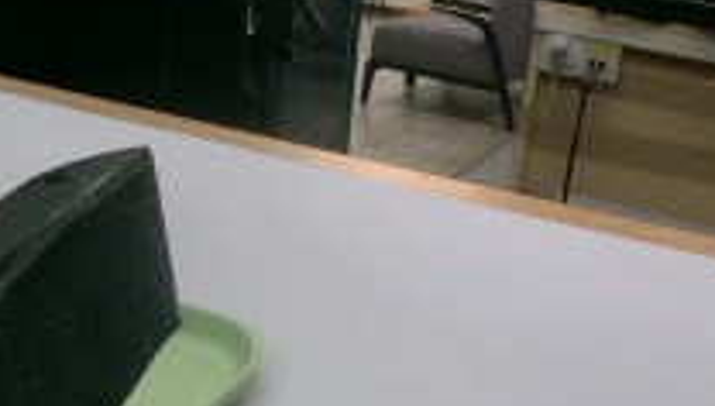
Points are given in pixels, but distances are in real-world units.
The segment joining point (699, 129) and point (445, 49) has a length of 1.8 metres.
Relative to the camera, point (393, 287) sits at a depth of 0.4 metres.
In the real scene, point (548, 53) and point (713, 87) are separated by 0.3 metres, point to point.
Of point (445, 49) and point (658, 318), the one in front from the camera's view is point (658, 318).
Between point (455, 273) and point (699, 129), the more distant from the lens is point (699, 129).
The distance from the camera to point (713, 87) is 1.3 metres.
The range from the camera to point (548, 53) is 1.4 metres.
